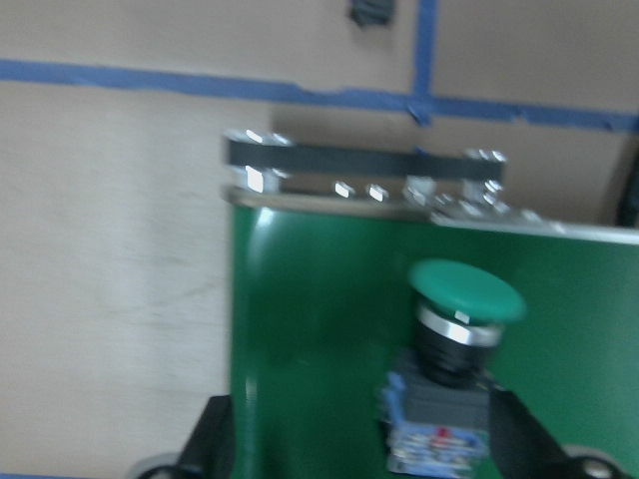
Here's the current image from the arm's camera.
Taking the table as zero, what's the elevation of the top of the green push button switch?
Its top is 0.094 m up.
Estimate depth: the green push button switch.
0.171 m, roughly.
